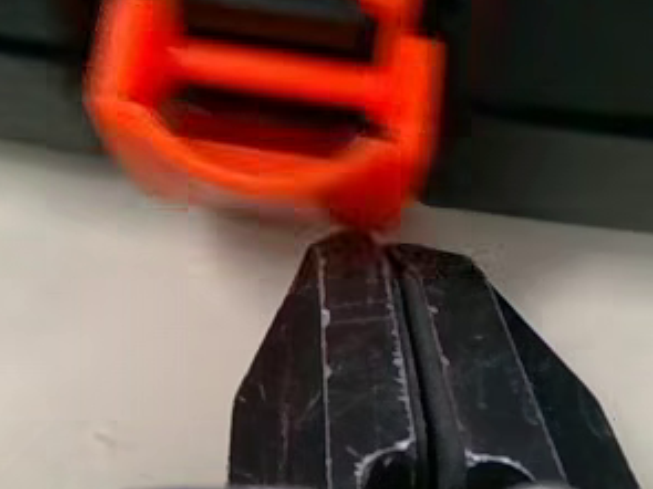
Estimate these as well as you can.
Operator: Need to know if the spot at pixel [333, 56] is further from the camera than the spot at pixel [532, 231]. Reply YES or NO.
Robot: NO
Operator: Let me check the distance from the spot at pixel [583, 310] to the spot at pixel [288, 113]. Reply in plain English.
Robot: The distance is about 1.9 in.
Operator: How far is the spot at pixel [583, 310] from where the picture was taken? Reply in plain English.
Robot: Roughly 4.2 in from the viewpoint.
